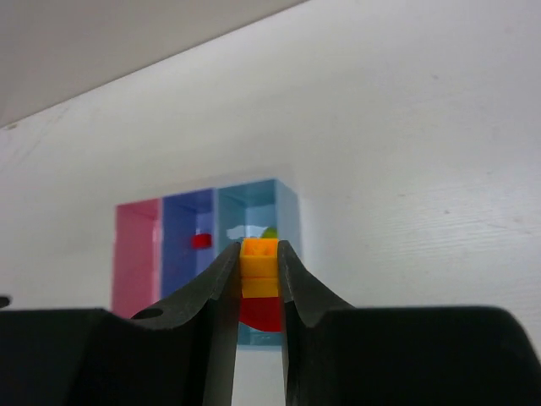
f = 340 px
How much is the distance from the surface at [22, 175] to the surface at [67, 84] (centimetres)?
It's about 20.1 centimetres.
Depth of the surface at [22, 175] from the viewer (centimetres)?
That's 63.5 centimetres.
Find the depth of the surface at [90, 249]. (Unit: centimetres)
Somewhere near 52.4 centimetres.
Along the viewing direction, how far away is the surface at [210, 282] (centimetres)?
I'd say 9.6 centimetres.
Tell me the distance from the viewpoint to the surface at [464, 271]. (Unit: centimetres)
The depth is 32.0 centimetres.
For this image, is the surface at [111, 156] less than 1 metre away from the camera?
yes
